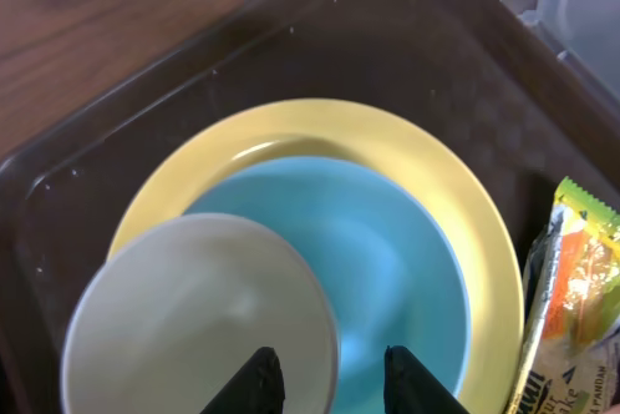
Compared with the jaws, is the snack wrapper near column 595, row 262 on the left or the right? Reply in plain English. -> Looks like right.
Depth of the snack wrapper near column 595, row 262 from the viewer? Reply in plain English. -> The camera is 170 mm from the snack wrapper near column 595, row 262.
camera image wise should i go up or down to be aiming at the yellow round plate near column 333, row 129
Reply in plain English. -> Should be up.
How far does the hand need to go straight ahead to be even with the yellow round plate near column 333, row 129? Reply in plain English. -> That'd be 126 mm.
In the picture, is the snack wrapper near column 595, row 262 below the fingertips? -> No.
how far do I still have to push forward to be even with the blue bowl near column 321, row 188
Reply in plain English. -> About 84 mm along the axis.
